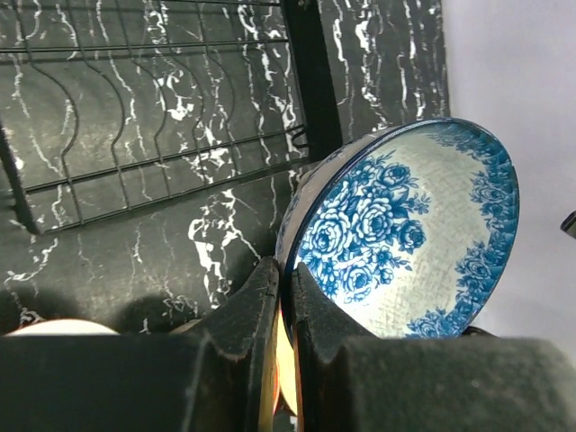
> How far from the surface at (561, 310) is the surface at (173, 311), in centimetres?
68.4 cm
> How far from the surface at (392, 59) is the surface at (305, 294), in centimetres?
55.6 cm
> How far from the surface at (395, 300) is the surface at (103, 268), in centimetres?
23.7 cm
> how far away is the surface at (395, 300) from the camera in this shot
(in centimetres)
19.4 cm
